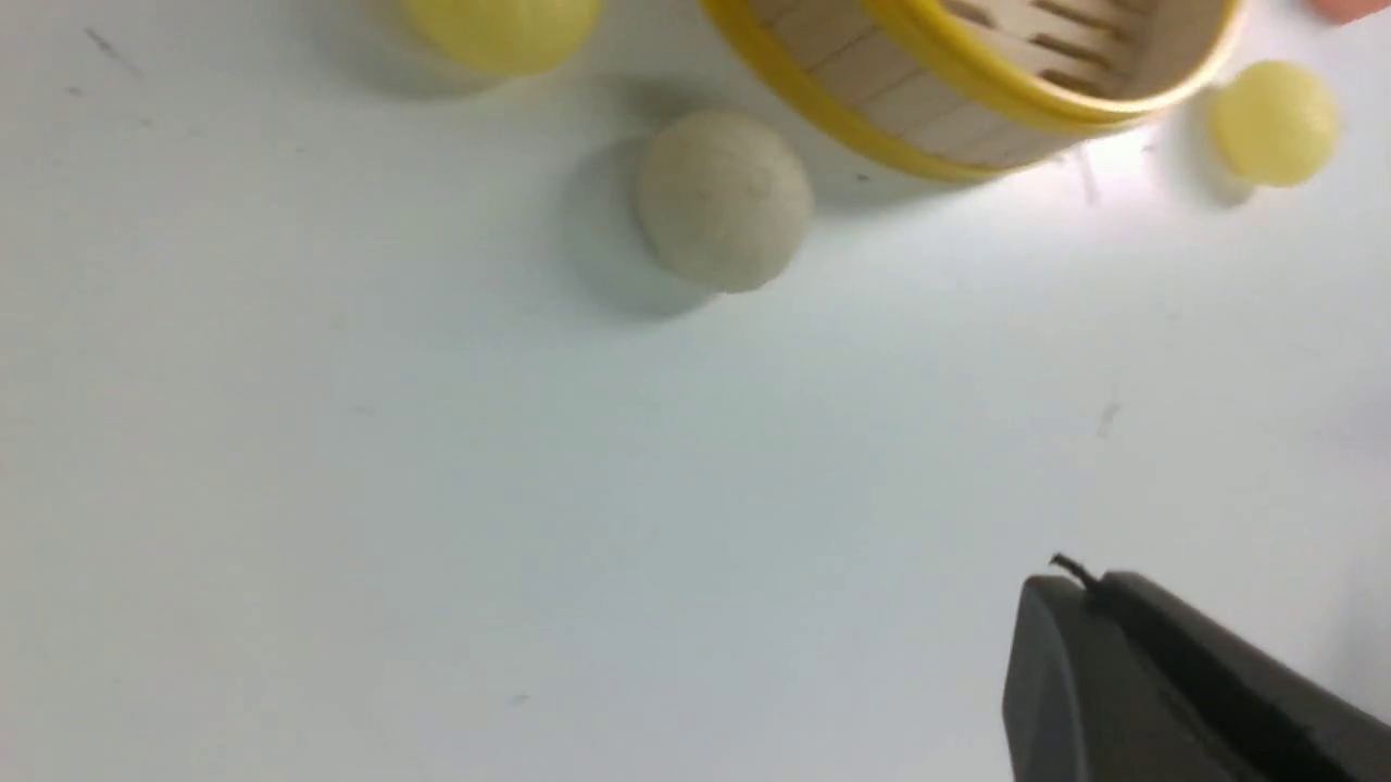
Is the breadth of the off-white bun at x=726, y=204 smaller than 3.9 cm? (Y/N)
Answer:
N
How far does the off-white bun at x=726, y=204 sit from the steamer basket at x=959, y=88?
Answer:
8.2 cm
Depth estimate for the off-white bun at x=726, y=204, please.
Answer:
26.6 cm
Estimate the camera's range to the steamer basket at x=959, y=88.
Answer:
28.8 cm
